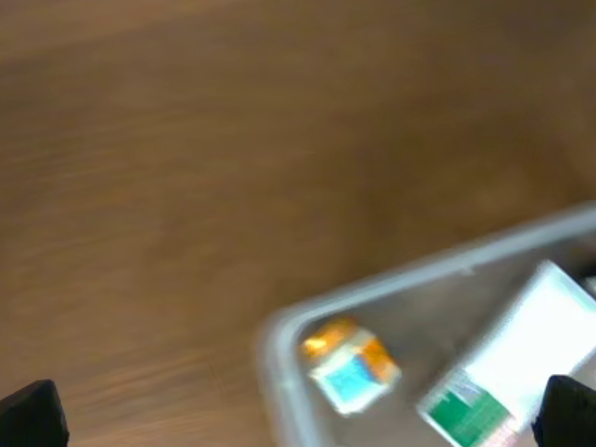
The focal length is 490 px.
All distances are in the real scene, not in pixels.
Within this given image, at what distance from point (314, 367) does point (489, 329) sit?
12.2 cm

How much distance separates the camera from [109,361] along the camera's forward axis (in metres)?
0.329

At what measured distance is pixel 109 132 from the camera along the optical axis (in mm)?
357

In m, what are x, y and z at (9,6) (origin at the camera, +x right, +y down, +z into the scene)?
(-0.219, -0.165, 0.378)

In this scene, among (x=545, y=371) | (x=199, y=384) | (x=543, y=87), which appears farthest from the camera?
(x=543, y=87)

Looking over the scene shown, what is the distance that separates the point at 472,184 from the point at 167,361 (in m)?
0.239

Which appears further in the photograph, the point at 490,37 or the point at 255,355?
the point at 490,37

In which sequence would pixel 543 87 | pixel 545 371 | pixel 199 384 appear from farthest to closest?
pixel 543 87
pixel 199 384
pixel 545 371

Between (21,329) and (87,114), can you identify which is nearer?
(21,329)

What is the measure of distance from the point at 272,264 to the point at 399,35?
190mm

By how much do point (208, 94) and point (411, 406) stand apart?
0.840ft

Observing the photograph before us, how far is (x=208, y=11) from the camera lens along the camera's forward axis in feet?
1.210

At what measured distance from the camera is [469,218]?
13.11 inches

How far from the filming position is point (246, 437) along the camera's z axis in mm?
316

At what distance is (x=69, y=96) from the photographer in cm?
36.3

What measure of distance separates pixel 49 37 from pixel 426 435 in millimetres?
390

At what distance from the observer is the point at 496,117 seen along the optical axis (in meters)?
0.344

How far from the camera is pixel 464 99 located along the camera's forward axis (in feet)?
1.141

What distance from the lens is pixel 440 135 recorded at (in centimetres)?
34.4

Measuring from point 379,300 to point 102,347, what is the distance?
18.9 cm

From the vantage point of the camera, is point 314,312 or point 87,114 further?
point 87,114

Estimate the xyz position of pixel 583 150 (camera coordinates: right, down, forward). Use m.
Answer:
(0.198, -0.050, 0.337)

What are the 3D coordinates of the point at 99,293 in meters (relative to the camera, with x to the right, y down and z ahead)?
(-0.135, 0.048, 0.337)
